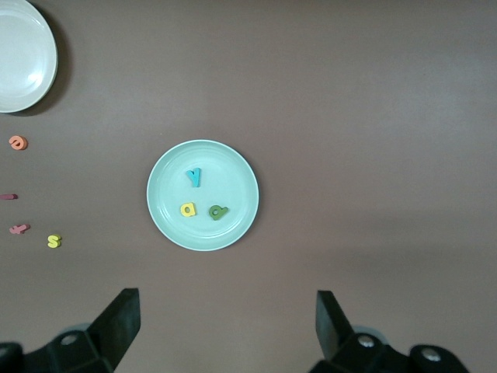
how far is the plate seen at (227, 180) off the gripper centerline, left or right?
left by 2.8 centimeters
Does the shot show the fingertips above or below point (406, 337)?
above
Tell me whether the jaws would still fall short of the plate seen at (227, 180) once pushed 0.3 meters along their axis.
yes
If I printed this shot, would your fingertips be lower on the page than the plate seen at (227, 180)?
yes
